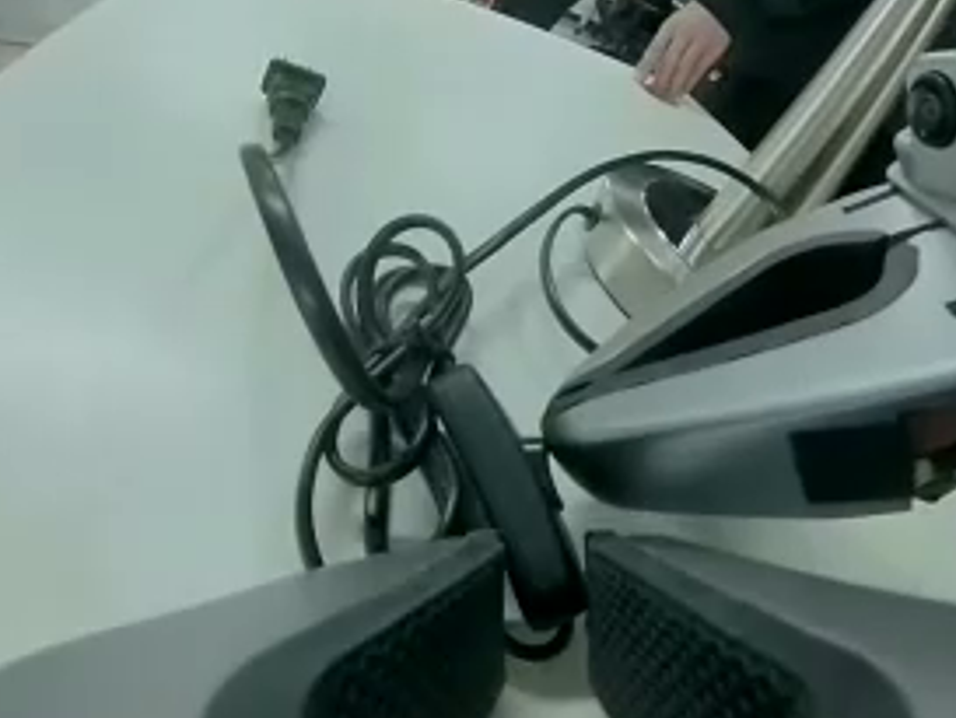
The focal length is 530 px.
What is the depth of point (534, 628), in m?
0.100
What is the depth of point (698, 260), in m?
0.227
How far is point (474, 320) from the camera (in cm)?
17.8
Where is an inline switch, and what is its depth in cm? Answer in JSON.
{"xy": [509, 474], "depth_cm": 10.7}
